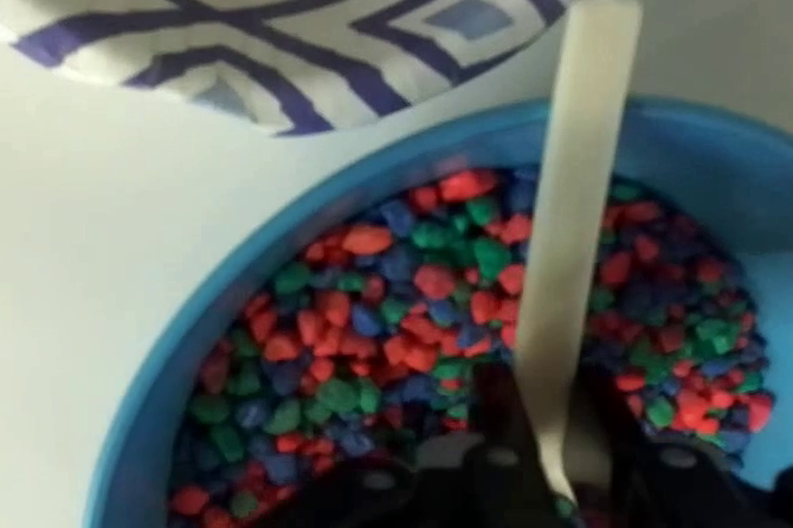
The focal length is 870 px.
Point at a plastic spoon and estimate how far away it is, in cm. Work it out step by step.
Position in the image: (579, 175)
Endpoints: (531, 238), (597, 248)
Span in the image = √((597 − 531)² + (248 − 238)²) = 67 px
Physical span ≈ 1.2 cm
Depth = focal length × physical span ÷ span in the image = 870 × 1.2 ÷ 67 = 15.6 cm
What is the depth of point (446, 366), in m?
0.178
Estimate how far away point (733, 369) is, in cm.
19.9
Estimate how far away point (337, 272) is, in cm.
16.2
